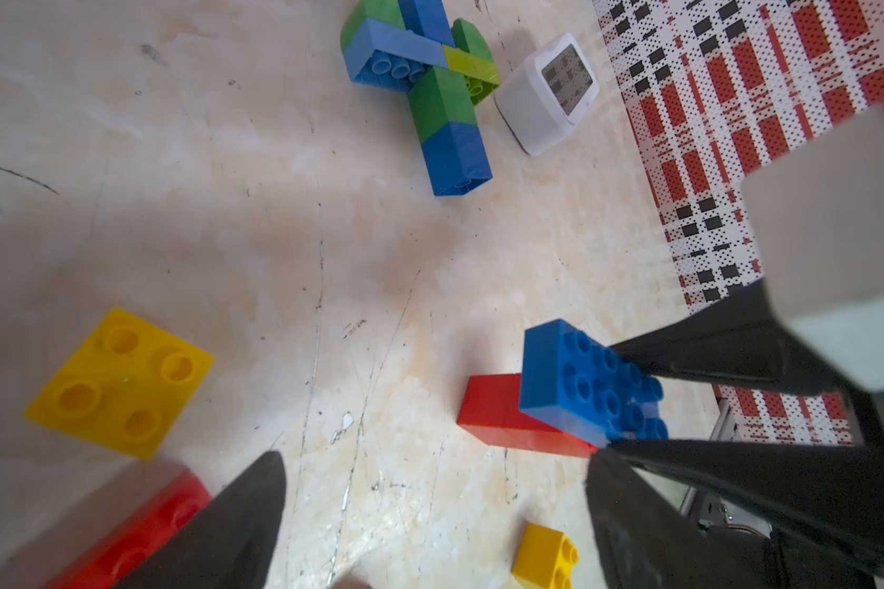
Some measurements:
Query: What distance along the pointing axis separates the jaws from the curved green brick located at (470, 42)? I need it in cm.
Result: 26 centimetres
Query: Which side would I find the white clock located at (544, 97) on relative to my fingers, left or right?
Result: right
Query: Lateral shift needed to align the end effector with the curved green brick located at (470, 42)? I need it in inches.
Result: right by 1 inch
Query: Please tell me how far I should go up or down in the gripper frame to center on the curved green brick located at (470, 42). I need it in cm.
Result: up by 11 centimetres
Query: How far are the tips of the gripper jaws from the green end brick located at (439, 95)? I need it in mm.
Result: 219 millimetres
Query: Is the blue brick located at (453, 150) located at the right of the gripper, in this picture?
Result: yes
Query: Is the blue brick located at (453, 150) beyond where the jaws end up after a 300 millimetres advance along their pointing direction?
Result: no
